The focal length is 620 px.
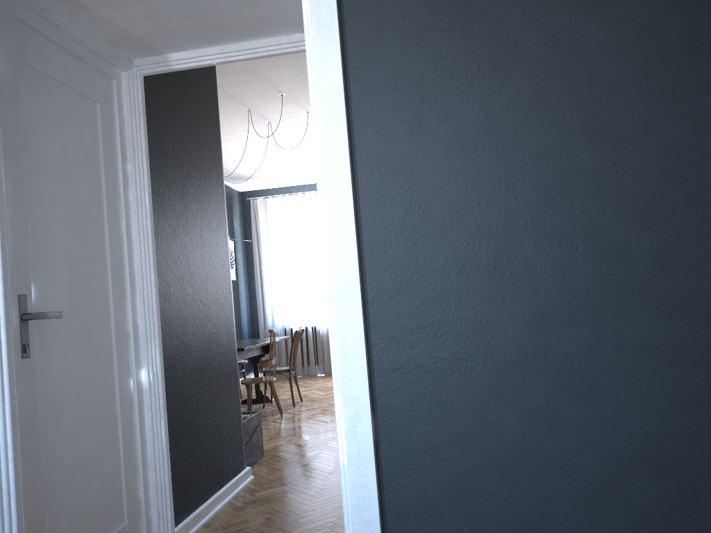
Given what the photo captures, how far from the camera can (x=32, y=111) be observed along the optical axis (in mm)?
2175

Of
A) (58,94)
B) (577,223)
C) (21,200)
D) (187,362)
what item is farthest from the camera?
(187,362)

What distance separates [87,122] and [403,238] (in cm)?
159

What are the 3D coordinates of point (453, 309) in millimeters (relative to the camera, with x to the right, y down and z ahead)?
(256, 86, 1613)

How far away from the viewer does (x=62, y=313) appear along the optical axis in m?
2.15

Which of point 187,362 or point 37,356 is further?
point 187,362

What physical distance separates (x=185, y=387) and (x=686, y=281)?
238cm

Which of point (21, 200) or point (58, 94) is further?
point (58, 94)

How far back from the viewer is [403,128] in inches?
64.8

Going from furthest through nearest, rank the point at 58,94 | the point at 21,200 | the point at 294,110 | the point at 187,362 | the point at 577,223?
the point at 294,110, the point at 187,362, the point at 58,94, the point at 21,200, the point at 577,223

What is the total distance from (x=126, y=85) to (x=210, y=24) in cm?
54

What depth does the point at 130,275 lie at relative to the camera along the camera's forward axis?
2693mm

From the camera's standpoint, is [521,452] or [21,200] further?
[21,200]

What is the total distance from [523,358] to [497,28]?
0.86 meters

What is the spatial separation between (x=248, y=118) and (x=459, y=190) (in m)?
5.00

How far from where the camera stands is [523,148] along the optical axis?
5.24ft

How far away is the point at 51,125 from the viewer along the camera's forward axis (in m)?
2.28

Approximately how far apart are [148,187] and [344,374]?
5.30 ft

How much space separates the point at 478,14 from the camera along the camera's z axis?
1624 millimetres

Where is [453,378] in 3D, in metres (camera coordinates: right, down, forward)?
(0.25, 0.27, 1.61)

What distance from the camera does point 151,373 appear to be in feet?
8.92

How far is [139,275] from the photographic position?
2.73 m

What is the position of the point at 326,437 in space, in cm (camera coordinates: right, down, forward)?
(-23, 129, 491)
